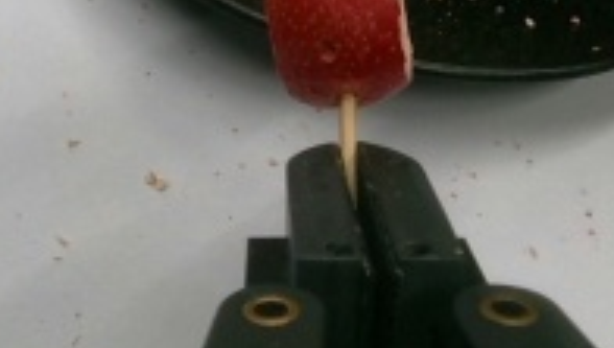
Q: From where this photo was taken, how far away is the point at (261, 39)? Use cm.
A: Close to 18.8 centimeters.
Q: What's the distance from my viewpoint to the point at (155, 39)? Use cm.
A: 18.1 centimeters.
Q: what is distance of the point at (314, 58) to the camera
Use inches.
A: Depth: 3.7 inches.
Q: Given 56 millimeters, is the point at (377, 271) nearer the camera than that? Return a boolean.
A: False
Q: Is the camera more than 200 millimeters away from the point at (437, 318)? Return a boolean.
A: False
